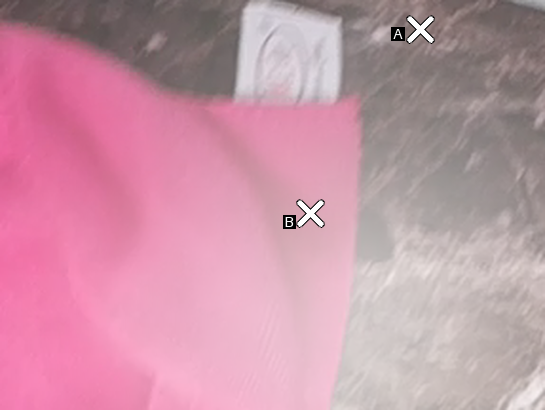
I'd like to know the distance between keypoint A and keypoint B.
The distance separating keypoint A and keypoint B is roughly 6.0 centimeters.
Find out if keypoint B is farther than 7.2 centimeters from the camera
yes
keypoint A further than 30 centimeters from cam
no
